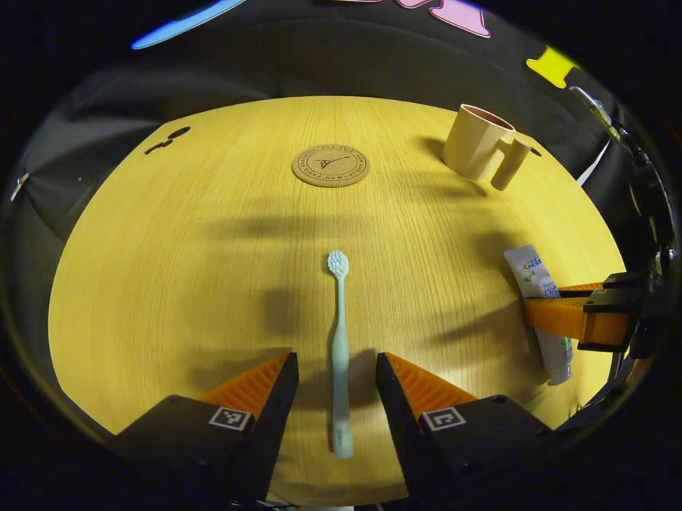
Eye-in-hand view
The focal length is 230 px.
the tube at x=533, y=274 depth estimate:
15.9cm
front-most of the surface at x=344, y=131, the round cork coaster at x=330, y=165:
The round cork coaster at x=330, y=165
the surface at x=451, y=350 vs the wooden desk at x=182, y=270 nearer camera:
The surface at x=451, y=350
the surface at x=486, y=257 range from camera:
18.8cm
